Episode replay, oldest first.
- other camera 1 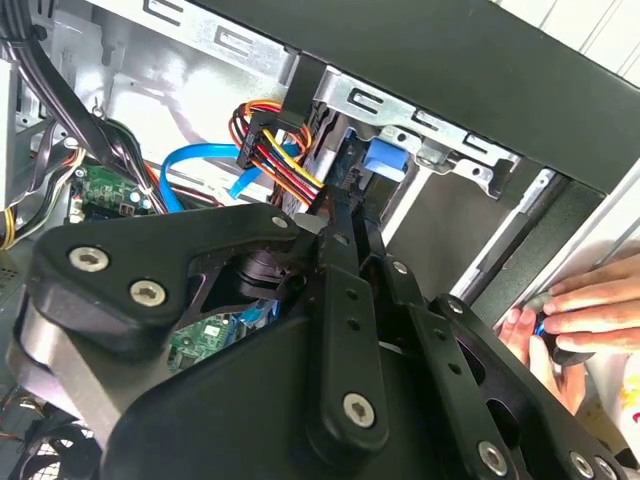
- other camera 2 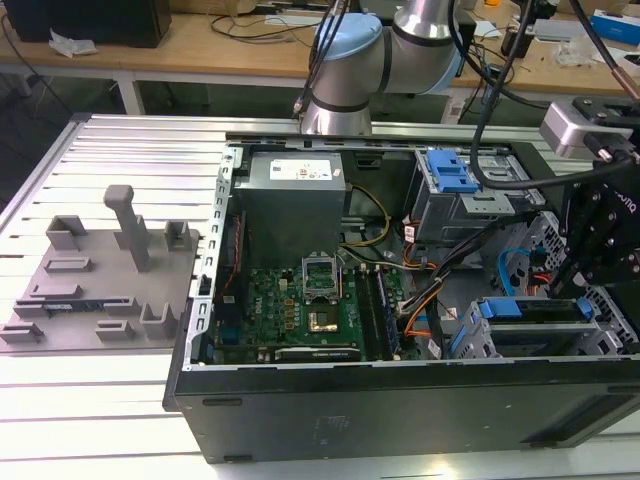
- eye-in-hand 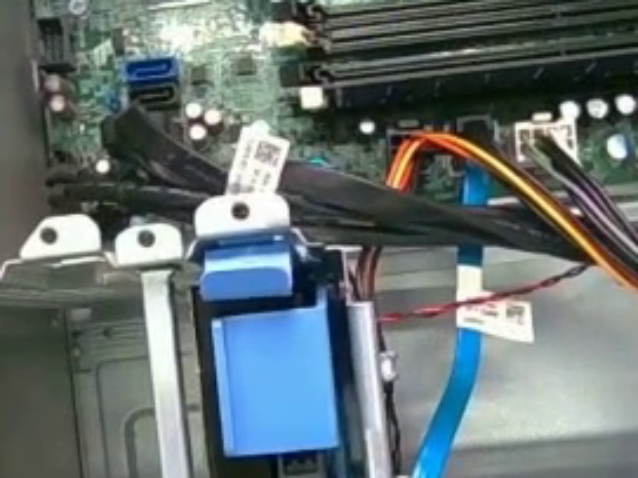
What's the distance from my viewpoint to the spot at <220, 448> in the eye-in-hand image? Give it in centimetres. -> 17.3 centimeters.
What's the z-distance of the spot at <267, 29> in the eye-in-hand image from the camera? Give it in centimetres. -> 31.9 centimeters.
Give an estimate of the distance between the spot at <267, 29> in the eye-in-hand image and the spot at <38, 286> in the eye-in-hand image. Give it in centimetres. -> 14.6 centimeters.
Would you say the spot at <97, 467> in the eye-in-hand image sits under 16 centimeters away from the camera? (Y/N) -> N.
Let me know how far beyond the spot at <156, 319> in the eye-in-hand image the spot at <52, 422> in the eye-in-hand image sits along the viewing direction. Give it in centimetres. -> 11.3 centimeters.
